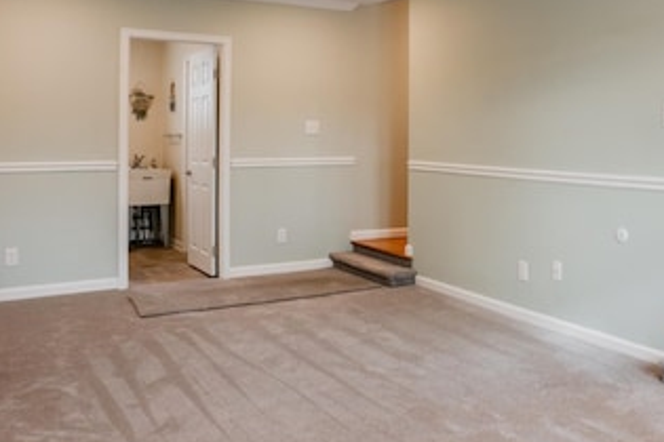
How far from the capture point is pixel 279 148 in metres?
6.26

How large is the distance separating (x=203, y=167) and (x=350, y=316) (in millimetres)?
2422

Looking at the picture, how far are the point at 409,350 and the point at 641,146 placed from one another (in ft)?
5.87

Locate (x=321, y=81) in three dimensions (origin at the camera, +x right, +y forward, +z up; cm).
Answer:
(-9, 638, 133)

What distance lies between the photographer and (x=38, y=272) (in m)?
5.53

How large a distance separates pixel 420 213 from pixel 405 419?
2.81 meters

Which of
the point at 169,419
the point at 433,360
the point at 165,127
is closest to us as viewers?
the point at 169,419

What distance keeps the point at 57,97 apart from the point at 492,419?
4.17 m

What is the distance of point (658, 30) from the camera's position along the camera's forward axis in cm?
349

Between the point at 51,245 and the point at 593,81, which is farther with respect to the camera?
the point at 51,245

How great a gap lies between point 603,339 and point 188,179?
4.36 meters

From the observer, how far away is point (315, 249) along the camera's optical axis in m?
6.51

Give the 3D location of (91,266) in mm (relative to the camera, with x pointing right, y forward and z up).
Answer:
(-1880, 5706, -342)

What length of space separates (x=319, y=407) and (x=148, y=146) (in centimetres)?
555

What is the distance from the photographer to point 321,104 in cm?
640

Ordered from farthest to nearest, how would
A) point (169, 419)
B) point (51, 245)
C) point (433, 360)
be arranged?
1. point (51, 245)
2. point (433, 360)
3. point (169, 419)

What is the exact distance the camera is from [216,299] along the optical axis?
533 centimetres

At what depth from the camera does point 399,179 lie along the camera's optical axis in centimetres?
684

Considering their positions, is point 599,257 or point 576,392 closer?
point 576,392

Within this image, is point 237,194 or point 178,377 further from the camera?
point 237,194

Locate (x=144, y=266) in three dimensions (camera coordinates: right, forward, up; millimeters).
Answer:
(-1774, 6850, -417)

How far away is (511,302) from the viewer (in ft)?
15.4

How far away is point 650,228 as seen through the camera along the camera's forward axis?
3.64m
